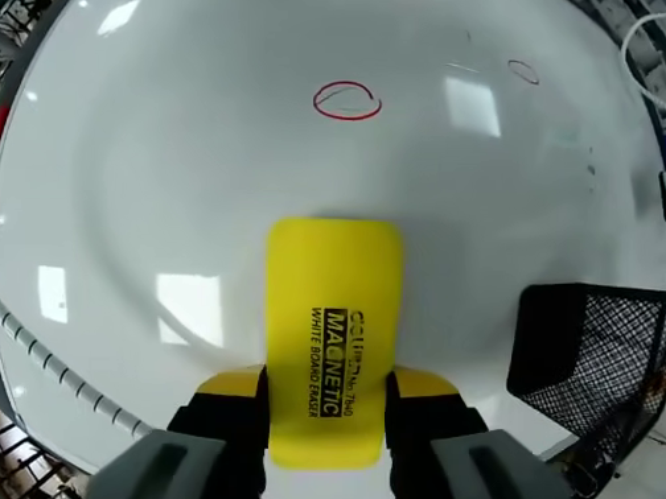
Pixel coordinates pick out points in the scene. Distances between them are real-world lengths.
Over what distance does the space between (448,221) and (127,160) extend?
0.594 ft

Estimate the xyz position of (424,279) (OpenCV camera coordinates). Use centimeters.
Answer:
(4.6, 1.5, 13.2)

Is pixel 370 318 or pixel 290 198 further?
pixel 290 198

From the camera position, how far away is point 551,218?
14.1 centimetres

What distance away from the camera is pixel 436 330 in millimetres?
132

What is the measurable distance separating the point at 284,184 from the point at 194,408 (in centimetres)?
10.2

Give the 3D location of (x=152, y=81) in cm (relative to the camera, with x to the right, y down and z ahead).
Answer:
(-11.3, -10.6, 12.4)

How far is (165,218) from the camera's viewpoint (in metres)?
0.12

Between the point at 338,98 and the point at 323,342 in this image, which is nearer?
the point at 323,342

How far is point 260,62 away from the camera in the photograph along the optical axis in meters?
0.13

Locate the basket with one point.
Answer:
[586, 349]

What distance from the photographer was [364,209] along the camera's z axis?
0.13m

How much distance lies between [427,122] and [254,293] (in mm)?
127

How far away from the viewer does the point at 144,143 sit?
0.403 feet

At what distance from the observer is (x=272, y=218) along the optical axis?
0.13m

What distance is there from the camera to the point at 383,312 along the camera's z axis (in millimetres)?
92

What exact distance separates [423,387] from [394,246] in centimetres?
5.1
